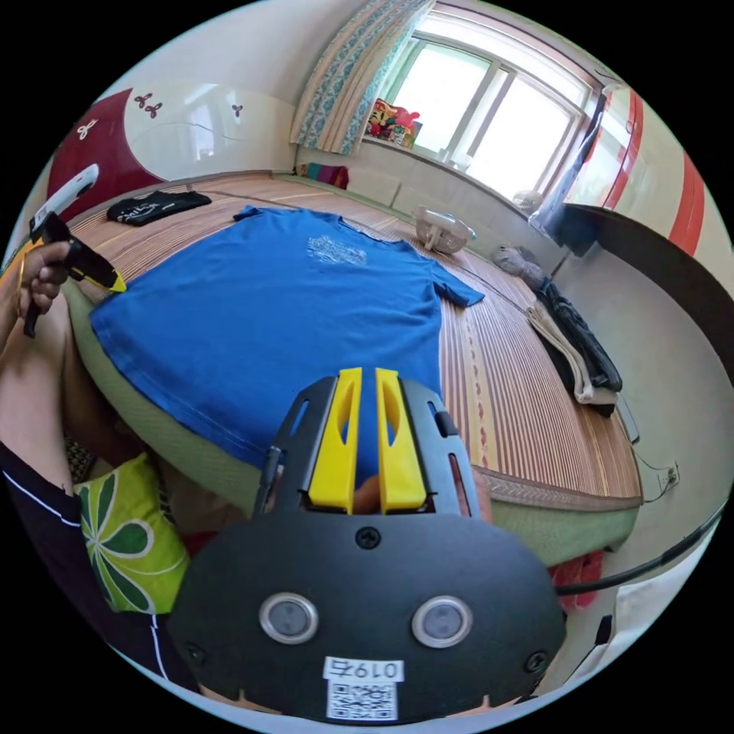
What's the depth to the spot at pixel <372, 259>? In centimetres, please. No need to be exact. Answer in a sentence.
The spot at pixel <372, 259> sits 62 cm from the camera.
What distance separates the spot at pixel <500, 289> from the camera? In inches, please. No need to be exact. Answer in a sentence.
From the viewpoint of this photo, the spot at pixel <500, 289> is 42 in away.
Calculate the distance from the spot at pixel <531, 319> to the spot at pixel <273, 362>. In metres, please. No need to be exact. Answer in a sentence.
The distance of the spot at pixel <531, 319> from the spot at pixel <273, 362> is about 1.09 m.
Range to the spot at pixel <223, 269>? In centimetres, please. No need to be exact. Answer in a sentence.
The camera sees the spot at pixel <223, 269> at a depth of 38 cm.
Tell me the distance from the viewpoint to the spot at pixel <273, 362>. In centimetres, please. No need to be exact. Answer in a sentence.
Looking through the camera, the spot at pixel <273, 362> is about 30 cm away.
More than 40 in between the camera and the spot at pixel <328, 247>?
no
